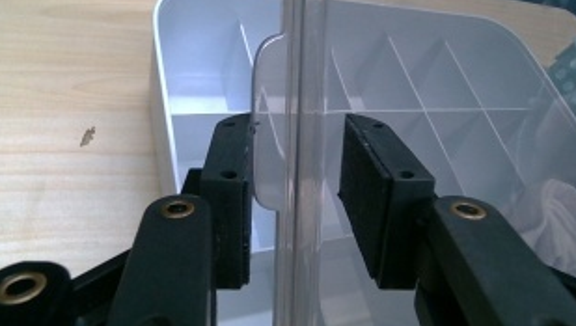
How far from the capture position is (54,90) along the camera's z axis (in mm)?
258

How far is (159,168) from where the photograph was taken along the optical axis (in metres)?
0.243

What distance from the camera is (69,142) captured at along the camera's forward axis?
24.6 cm

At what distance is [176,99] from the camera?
0.943ft

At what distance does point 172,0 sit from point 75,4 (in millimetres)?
118

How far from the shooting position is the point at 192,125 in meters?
0.234

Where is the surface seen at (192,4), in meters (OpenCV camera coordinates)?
(-0.059, -0.098, 0.245)

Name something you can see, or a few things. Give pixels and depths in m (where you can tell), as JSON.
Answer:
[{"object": "box", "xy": [185, 28], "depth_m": 0.260}, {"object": "lid", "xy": [301, 38]}]

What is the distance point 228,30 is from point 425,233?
23.2 centimetres

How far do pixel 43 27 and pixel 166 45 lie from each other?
0.099 metres

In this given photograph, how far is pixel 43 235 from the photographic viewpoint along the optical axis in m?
0.216

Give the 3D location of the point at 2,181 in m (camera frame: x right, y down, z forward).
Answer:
(-0.161, 0.011, 0.221)

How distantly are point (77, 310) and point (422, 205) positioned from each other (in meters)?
0.063

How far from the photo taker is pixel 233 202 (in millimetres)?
80

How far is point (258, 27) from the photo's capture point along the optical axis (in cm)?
27.9

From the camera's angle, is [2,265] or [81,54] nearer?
[2,265]

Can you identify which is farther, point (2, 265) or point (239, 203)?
point (2, 265)

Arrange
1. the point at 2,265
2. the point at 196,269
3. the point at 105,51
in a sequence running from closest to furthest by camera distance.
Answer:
the point at 196,269
the point at 2,265
the point at 105,51
